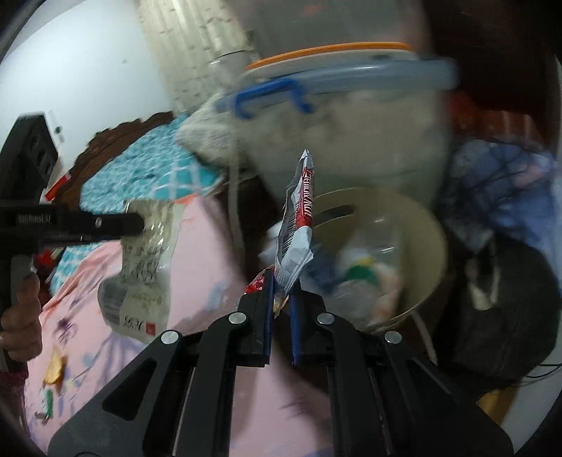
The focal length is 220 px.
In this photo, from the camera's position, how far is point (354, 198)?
0.32 metres

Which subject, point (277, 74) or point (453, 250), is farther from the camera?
point (453, 250)

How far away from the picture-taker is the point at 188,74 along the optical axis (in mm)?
1429

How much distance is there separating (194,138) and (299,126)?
364mm

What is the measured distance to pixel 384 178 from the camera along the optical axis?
0.28 meters

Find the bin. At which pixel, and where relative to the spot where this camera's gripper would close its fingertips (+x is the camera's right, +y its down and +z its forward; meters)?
(420, 229), offset (0.179, -0.032, 0.106)

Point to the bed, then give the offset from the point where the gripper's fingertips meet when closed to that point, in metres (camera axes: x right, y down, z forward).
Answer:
[197,295], offset (-0.099, 0.046, 0.108)

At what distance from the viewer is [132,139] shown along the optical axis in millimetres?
1709

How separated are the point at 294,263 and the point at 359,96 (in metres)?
0.23

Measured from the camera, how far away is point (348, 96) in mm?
222

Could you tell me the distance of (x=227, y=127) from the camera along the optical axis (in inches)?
20.16

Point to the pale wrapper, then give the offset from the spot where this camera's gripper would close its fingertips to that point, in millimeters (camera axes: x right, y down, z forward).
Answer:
(141, 267), offset (-114, -2, 20)

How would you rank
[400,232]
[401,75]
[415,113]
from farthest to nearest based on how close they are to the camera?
[400,232] > [415,113] > [401,75]

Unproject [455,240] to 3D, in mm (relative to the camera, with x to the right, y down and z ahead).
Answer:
(401, 35, 374)

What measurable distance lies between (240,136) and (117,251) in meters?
0.43

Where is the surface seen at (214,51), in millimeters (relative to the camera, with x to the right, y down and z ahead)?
(-450, -1197, 1087)

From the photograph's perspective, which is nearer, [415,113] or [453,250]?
[415,113]

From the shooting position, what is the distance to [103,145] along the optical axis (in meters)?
1.54

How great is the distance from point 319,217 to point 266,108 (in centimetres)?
20.5

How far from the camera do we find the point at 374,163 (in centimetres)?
27.1

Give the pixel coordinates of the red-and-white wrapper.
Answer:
(298,217)
